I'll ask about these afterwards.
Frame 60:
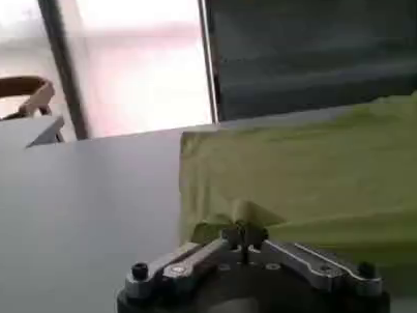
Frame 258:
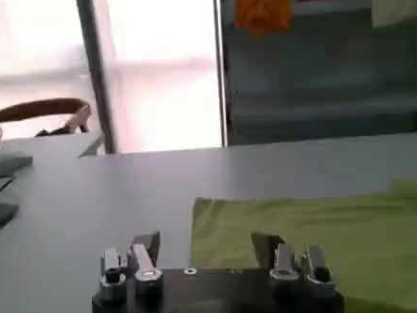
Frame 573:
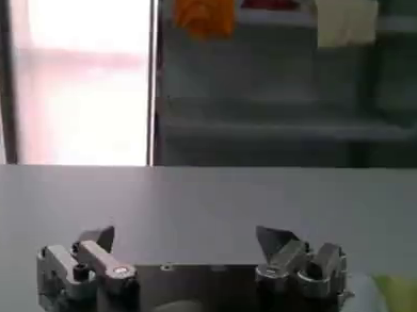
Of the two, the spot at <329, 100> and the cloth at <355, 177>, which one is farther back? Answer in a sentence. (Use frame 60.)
Between the spot at <329, 100> and the cloth at <355, 177>, the more distant from the lens is the spot at <329, 100>.
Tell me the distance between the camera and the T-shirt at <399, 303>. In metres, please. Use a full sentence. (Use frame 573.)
The distance from the camera to the T-shirt at <399, 303> comes out to 0.35 meters.
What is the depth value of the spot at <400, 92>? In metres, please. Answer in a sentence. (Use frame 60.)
The camera sees the spot at <400, 92> at a depth of 1.50 meters.
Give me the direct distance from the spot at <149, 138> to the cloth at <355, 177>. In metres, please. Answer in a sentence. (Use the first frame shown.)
The spot at <149, 138> and the cloth at <355, 177> sit about 0.33 meters from each other.
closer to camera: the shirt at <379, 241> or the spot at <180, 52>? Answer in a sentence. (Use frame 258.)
Of the shirt at <379, 241> and the spot at <180, 52>, the lower depth value goes to the shirt at <379, 241>.
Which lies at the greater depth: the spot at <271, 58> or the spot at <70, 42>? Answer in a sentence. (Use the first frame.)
Comparing the spot at <70, 42> and the spot at <271, 58>, the more distant object is the spot at <70, 42>.
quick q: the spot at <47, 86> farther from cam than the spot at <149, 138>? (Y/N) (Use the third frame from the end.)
Y
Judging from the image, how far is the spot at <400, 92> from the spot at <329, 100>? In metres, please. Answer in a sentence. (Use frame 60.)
The spot at <400, 92> and the spot at <329, 100> sit about 0.33 meters from each other.
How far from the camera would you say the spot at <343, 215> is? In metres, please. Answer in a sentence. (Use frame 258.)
The photo places the spot at <343, 215> at a depth of 0.40 meters.
